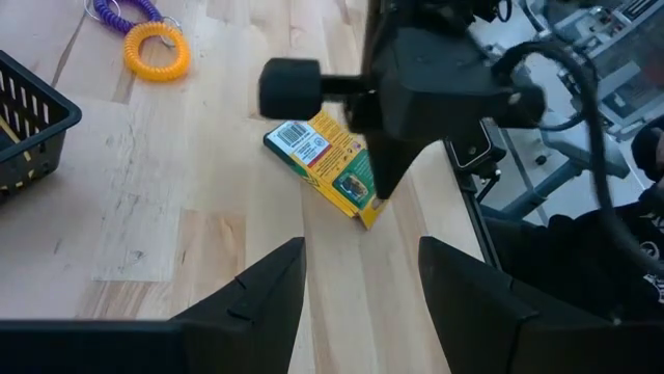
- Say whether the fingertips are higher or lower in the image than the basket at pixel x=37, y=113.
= lower
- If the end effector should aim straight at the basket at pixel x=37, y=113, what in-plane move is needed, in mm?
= 170 left and 33 up
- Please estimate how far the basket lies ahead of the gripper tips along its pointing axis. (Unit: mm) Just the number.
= 84
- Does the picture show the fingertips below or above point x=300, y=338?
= above
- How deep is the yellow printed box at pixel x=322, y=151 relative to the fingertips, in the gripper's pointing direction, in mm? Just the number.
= 194
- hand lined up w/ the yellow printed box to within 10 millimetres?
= no
